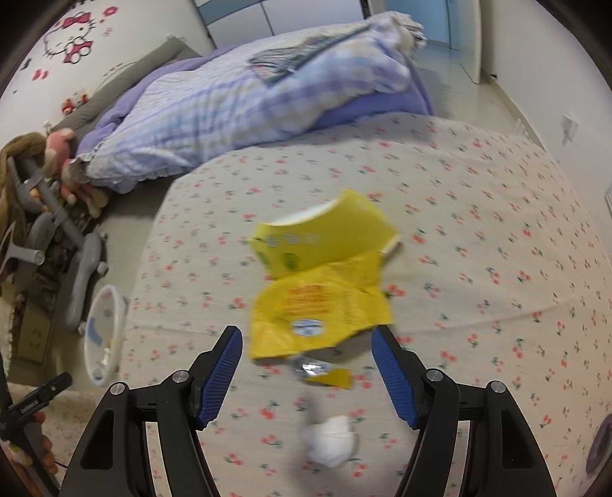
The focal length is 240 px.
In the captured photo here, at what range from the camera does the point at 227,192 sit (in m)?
0.32

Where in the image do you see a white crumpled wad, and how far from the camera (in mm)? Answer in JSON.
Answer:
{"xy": [331, 440], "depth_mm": 137}

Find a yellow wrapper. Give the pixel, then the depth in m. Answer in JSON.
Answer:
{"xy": [318, 306], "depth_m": 0.179}

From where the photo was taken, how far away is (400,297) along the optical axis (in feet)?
0.64

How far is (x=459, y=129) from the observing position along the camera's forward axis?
0.26 metres

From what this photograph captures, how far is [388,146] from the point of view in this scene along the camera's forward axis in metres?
0.28

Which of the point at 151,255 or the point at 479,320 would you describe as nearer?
the point at 479,320

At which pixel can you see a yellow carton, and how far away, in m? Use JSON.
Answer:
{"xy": [325, 233], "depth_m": 0.174}

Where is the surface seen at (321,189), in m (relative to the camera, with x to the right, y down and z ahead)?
(0.017, -0.097, 0.274)

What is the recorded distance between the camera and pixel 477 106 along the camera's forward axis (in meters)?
0.89

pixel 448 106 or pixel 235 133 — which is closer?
pixel 235 133

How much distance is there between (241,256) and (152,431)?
241 millimetres

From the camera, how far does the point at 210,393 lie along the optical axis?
0.07 meters

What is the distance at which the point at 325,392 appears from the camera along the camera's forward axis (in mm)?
174

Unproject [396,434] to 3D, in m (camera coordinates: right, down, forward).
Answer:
(0.070, 0.130, 0.143)

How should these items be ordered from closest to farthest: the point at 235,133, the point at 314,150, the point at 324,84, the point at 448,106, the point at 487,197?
the point at 487,197 < the point at 324,84 < the point at 314,150 < the point at 235,133 < the point at 448,106

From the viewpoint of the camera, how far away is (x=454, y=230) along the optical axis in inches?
8.32

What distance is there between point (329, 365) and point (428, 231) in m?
0.16

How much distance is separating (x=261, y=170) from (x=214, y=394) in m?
0.32

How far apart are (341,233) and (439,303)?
107 mm
